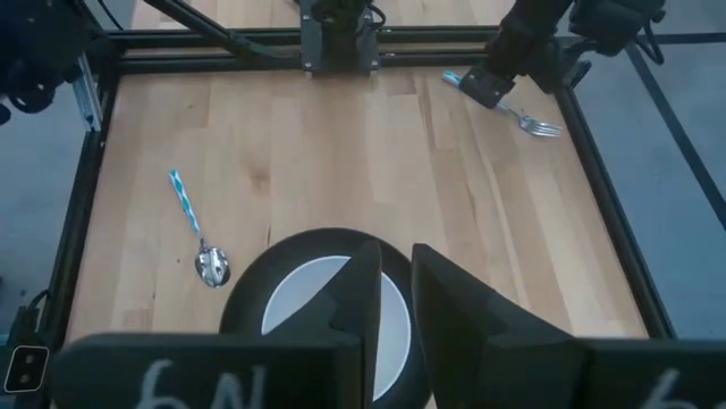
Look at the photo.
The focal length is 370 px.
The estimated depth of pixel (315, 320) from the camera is 0.063m.
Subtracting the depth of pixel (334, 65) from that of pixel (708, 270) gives 0.796m.
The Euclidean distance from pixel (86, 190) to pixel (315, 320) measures 0.568m.
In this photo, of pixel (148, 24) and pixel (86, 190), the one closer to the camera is pixel (86, 190).
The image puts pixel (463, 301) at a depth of 0.070m.
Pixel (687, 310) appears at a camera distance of 1.327m.
